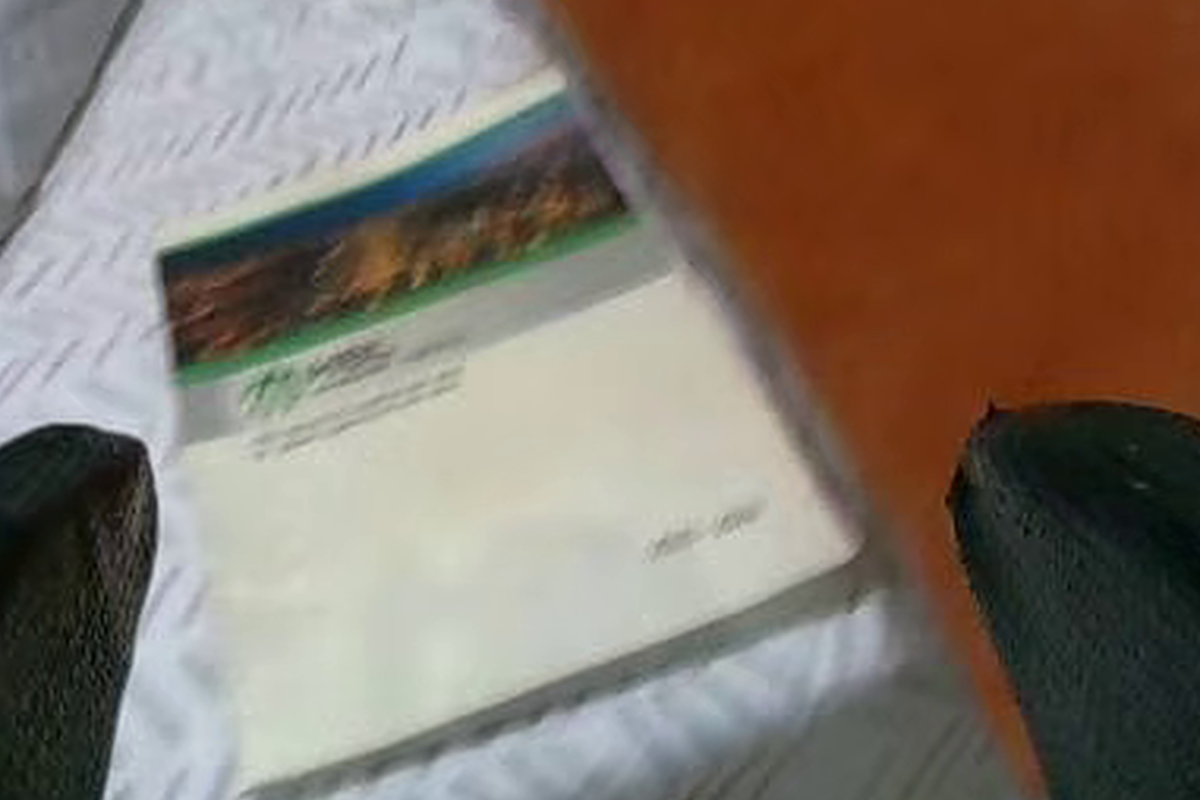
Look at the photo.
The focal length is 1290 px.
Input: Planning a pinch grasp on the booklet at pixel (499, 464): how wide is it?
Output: roughly 0.199 m
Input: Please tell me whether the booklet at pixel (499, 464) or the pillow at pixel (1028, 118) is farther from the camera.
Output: the booklet
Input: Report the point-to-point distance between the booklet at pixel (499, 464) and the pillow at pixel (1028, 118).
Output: roughly 0.196 m
